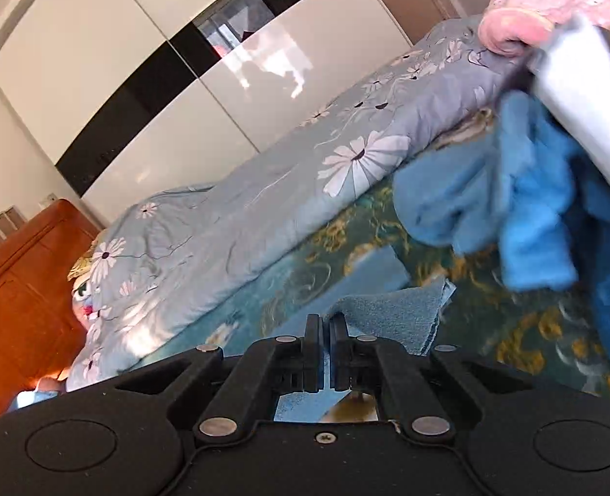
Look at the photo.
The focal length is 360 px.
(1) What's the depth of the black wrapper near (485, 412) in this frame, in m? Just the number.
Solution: Not in view.
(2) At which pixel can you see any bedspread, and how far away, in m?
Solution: (492, 327), 0.28 m
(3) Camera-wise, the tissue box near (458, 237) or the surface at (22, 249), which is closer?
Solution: Not in frame.
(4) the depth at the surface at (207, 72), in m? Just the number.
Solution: 1.70
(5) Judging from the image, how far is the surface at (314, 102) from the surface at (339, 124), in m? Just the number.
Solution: 0.80
